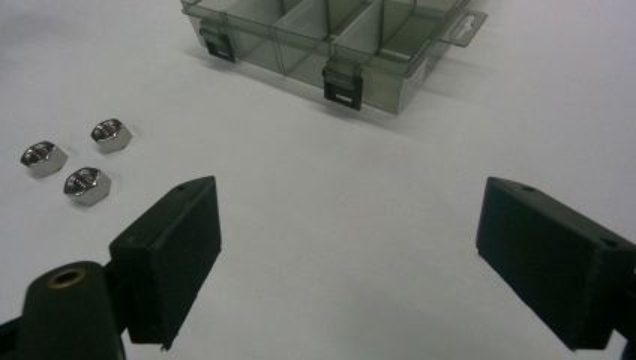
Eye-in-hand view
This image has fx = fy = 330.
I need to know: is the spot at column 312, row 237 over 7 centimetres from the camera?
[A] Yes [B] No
A
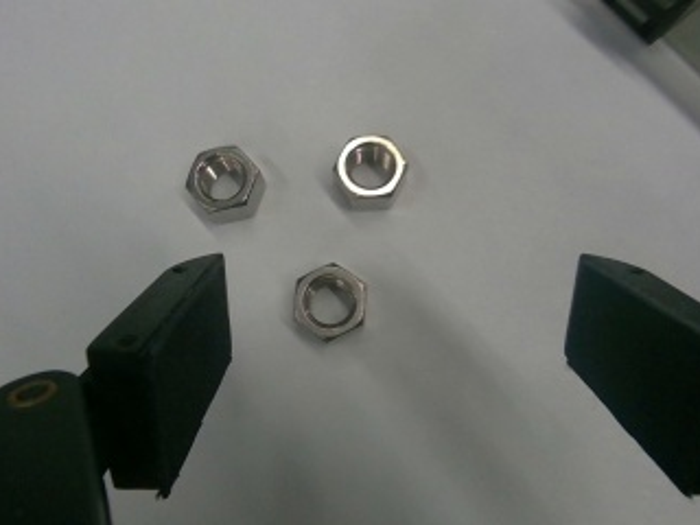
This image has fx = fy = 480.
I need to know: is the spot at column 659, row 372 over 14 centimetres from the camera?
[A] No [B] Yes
A
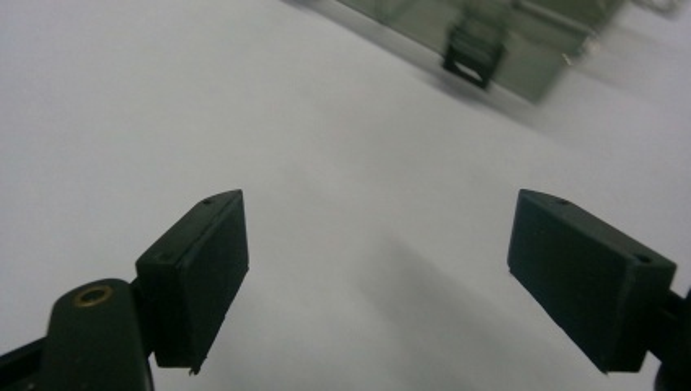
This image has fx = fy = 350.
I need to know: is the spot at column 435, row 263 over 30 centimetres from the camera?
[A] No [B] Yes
A
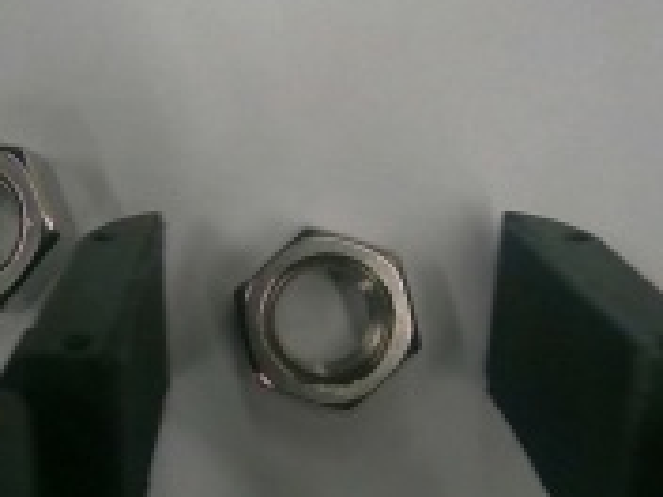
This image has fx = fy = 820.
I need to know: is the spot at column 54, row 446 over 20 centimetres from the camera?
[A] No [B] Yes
A
